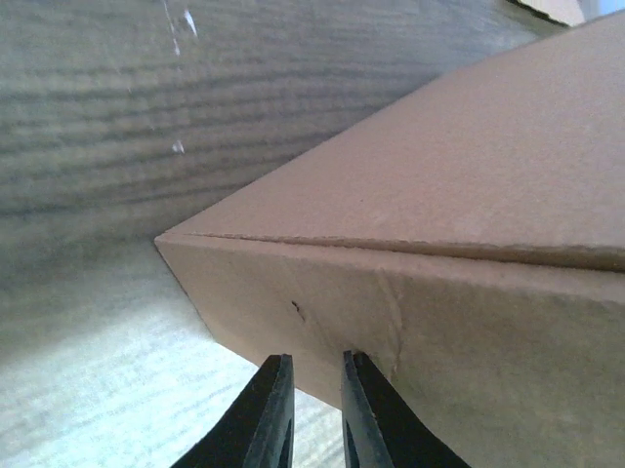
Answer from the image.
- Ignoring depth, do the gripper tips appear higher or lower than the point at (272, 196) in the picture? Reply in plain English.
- The gripper tips are lower in the picture.
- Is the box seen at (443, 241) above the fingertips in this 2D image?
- Yes.
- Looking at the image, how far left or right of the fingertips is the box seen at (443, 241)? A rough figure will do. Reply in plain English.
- The side offset from the fingertips to the box seen at (443, 241) works out to 2 centimeters to the right.
